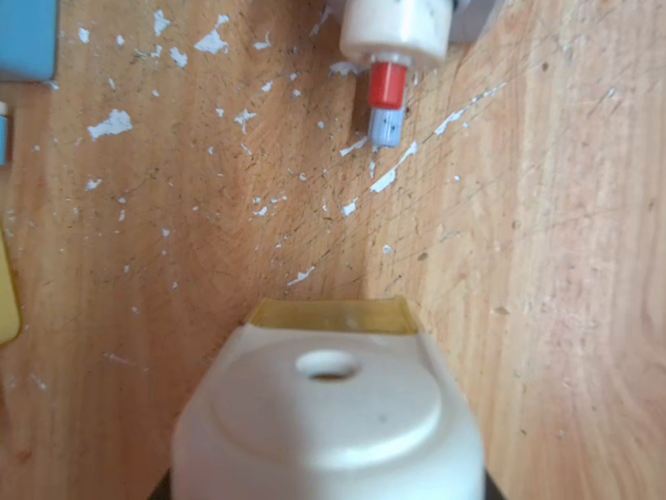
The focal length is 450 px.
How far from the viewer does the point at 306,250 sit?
0.176 metres

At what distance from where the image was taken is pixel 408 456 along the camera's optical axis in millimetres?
64

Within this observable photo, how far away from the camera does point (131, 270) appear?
188 millimetres

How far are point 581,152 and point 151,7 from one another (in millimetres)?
173

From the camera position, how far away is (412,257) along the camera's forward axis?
0.170 meters

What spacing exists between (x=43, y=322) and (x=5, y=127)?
78 millimetres

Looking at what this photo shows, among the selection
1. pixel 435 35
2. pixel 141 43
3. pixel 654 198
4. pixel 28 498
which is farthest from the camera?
pixel 28 498

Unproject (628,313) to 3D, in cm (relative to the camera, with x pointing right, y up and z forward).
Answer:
(10.3, -2.0, 16.1)

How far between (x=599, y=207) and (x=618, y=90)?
3.8cm

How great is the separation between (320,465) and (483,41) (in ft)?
0.486

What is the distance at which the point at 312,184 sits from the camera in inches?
6.81

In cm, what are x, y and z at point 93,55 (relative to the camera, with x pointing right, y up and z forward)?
(-10.0, 7.6, 18.1)

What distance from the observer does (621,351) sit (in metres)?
0.163

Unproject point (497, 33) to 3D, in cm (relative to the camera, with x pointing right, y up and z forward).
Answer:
(5.9, 7.3, 15.8)

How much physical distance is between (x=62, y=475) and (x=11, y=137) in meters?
0.139

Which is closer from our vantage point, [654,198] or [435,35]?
[435,35]

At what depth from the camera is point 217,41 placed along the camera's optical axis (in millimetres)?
173

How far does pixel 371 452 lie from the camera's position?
63mm

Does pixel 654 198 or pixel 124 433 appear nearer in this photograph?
pixel 654 198

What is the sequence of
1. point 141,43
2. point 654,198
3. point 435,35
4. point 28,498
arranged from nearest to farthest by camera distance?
point 435,35 → point 654,198 → point 141,43 → point 28,498

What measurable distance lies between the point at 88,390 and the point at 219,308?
0.228ft

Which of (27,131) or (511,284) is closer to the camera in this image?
(511,284)

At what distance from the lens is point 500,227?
0.165m
